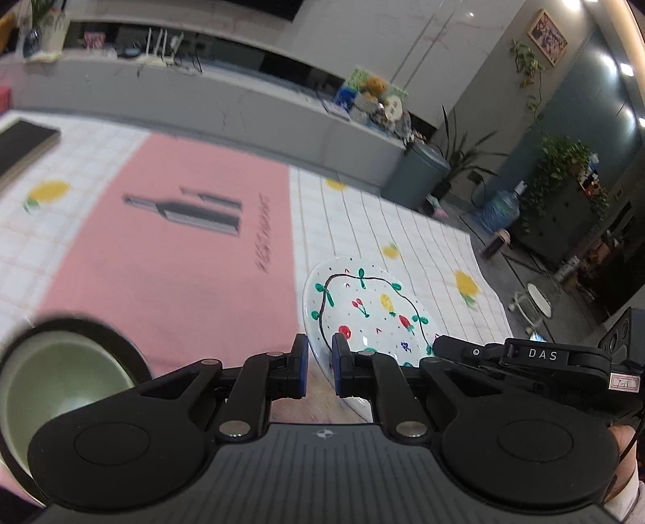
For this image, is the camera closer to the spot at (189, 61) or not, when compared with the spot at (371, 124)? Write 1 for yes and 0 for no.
1

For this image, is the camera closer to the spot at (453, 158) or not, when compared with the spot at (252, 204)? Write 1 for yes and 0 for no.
0

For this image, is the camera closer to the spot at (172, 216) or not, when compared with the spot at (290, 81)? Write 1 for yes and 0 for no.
1

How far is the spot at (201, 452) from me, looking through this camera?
4.9 cm

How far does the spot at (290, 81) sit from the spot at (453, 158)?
114.1 cm

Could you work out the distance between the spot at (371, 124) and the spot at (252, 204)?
141.4 cm

